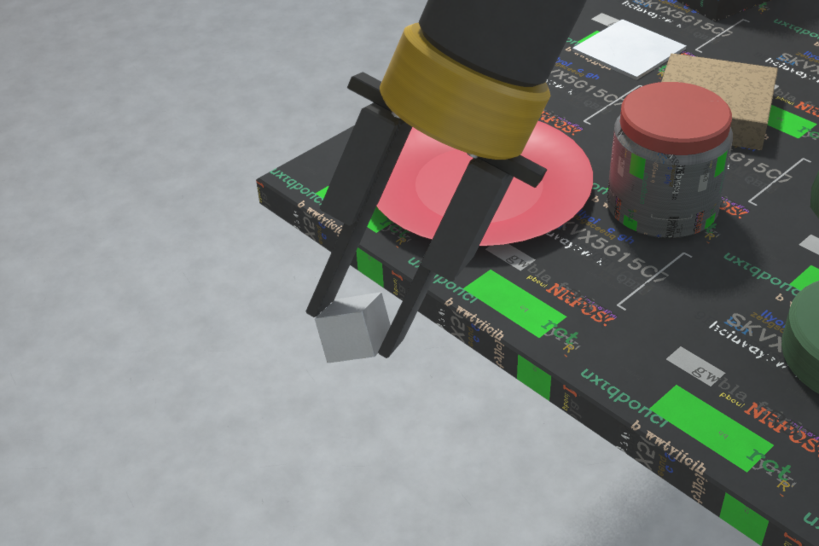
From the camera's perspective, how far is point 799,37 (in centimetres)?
109.4

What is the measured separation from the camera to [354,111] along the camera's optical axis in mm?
2445

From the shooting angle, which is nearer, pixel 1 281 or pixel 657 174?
pixel 657 174

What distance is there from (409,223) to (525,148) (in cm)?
14.7

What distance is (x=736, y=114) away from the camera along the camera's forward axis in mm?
943

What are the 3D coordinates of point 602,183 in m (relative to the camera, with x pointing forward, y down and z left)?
(0.923, -0.075, -0.163)

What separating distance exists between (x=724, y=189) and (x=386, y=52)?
1809 millimetres

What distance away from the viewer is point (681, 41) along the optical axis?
1095mm

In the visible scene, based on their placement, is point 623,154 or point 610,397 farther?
point 623,154

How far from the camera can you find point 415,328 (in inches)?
75.52

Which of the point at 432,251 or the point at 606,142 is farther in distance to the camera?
the point at 606,142

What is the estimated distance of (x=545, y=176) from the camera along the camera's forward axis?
3.035 ft

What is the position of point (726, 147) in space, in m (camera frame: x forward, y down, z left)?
(0.825, -0.095, -0.238)

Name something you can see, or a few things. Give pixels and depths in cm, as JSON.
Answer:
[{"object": "block", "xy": [353, 327], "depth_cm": 48.2}]

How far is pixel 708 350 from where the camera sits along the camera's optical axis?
2.540 ft

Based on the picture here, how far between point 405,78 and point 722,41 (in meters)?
0.75

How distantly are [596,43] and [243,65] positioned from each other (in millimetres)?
1648

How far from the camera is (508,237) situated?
0.85m
